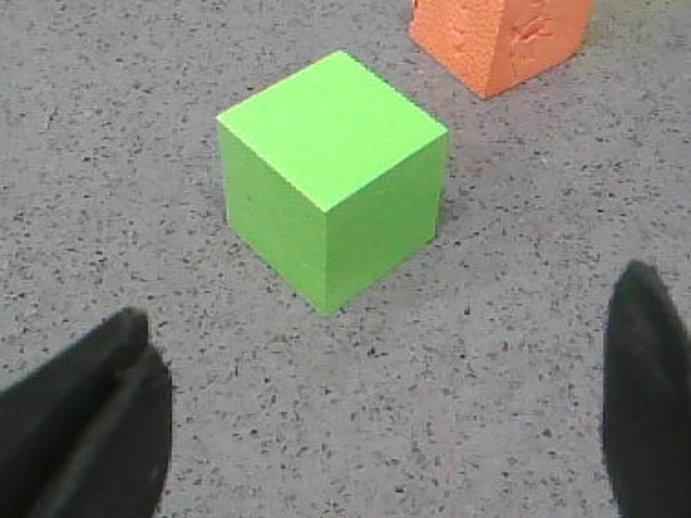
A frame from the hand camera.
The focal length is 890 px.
How wide is the green cube from the gripper's point of view (centimetres)? -> 8.5 centimeters
How far from the camera would you say the green cube is (centimetres)? -> 30.8 centimeters
